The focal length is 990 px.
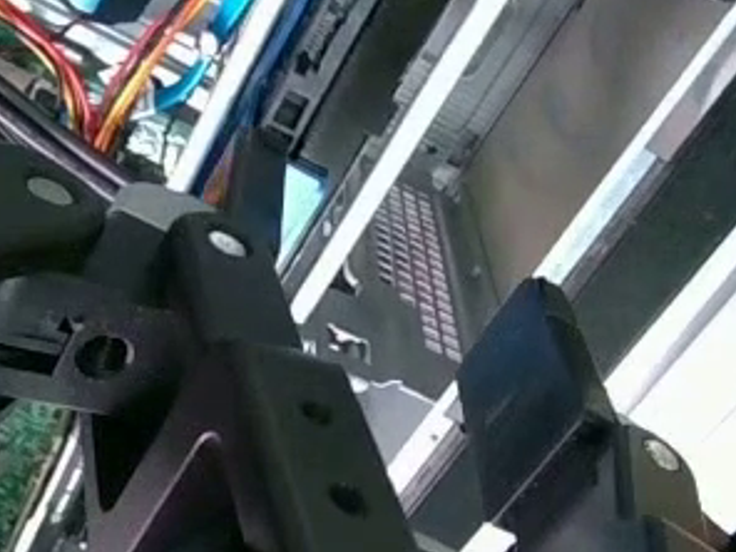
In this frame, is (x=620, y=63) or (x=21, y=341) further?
(x=620, y=63)

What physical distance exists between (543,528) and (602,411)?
0.054 feet

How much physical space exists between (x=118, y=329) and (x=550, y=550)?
0.057m

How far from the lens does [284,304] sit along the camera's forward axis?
0.107m

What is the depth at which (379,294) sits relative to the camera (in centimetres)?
27.7

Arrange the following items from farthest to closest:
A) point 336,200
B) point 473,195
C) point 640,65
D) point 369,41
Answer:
point 473,195
point 640,65
point 336,200
point 369,41

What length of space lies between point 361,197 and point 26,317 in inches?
4.91

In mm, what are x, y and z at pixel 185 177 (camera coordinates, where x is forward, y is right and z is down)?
(223, -42, -22)

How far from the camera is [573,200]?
275 mm

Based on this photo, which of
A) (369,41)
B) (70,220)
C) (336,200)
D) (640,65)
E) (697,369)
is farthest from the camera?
(697,369)

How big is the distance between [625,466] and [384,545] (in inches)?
1.88

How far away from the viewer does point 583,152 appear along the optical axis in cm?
28.1

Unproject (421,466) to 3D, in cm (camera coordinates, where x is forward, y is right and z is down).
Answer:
(24.1, 1.3, 4.7)

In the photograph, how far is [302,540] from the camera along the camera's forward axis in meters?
0.072

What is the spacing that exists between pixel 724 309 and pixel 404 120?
0.259m

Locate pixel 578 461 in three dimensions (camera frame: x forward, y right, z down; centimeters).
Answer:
(12.2, 2.6, 2.3)

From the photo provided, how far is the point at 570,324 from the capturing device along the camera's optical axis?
0.145m

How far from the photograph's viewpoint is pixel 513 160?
13.17 inches

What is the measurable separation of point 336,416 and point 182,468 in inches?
0.65

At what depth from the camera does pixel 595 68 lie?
298mm

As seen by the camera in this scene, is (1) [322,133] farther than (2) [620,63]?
No

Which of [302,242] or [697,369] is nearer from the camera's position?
[302,242]

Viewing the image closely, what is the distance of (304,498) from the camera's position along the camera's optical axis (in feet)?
0.250
